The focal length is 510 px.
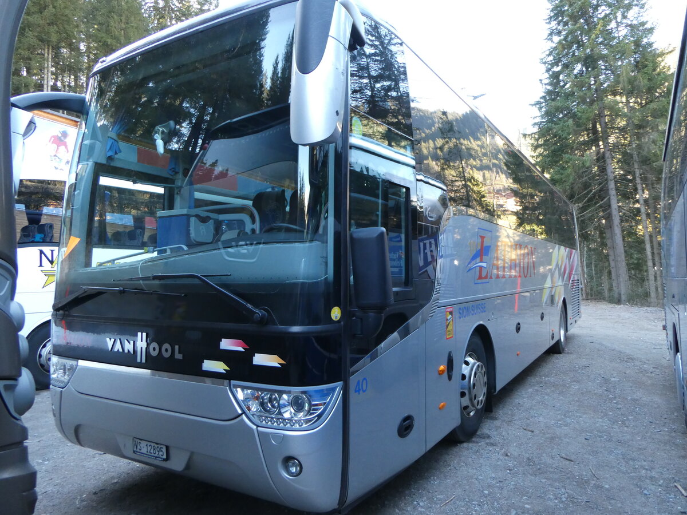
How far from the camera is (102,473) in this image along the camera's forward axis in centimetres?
425

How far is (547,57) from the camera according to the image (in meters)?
26.2

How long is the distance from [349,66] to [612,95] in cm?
2541

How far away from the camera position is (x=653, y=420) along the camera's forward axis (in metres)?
5.76

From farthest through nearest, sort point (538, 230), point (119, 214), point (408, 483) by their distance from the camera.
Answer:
point (538, 230) → point (408, 483) → point (119, 214)

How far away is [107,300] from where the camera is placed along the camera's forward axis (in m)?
3.12

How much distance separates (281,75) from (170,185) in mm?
1012

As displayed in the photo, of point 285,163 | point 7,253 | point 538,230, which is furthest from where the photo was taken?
point 538,230

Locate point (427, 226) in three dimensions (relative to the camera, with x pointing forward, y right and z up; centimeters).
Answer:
(377, 63, 23)

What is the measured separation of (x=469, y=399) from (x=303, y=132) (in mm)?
3343

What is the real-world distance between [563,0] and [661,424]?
82.3ft

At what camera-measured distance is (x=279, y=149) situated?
277 cm

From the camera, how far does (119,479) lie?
13.4 ft

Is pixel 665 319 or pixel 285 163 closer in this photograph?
pixel 285 163

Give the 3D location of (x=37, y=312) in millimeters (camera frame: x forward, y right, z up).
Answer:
(6652, -4016, -725)

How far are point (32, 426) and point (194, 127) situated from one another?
14.6 feet

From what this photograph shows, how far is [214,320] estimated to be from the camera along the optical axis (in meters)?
2.72

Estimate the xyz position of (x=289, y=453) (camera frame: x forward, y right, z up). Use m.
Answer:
(2.54, -0.27, -0.98)

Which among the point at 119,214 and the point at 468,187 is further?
the point at 468,187

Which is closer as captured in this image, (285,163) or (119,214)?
(285,163)

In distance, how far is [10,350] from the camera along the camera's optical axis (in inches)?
71.7

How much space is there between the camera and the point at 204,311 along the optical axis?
2.76 meters

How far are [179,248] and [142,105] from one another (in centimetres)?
110
